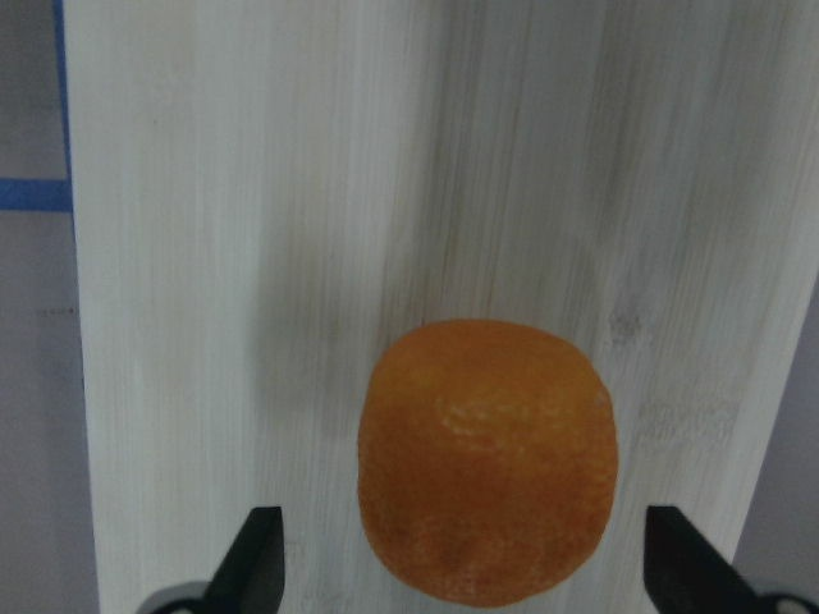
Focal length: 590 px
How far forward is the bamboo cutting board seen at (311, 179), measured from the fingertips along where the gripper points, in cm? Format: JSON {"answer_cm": 2.7}
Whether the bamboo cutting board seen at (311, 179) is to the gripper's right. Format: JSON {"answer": false}
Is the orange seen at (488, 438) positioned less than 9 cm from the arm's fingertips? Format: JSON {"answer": true}
